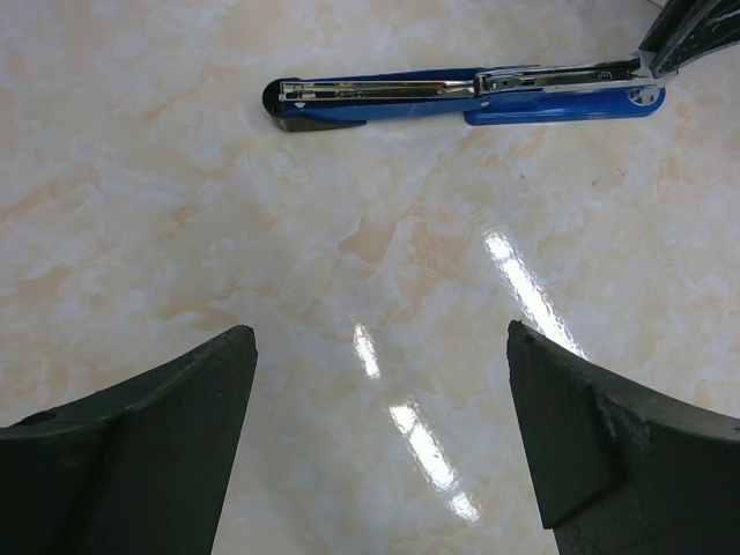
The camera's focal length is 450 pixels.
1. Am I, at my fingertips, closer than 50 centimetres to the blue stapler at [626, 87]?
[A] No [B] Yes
[B]
